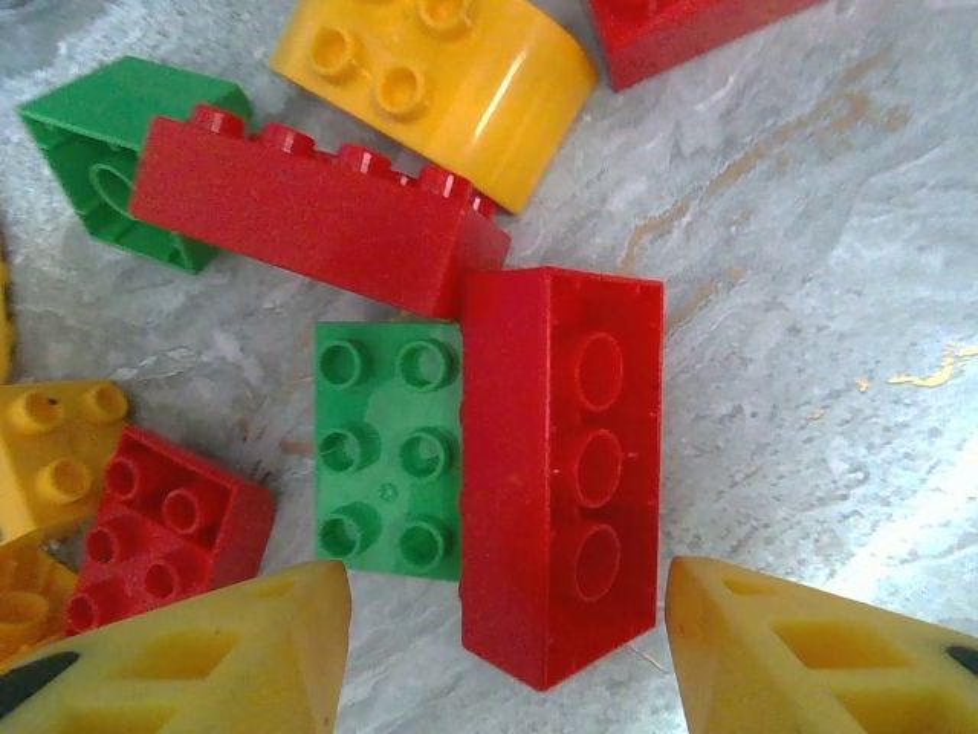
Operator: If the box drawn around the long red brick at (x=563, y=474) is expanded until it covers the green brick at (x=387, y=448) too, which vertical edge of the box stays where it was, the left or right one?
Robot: right
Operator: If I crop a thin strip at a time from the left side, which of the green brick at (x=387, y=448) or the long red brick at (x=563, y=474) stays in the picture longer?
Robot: the long red brick
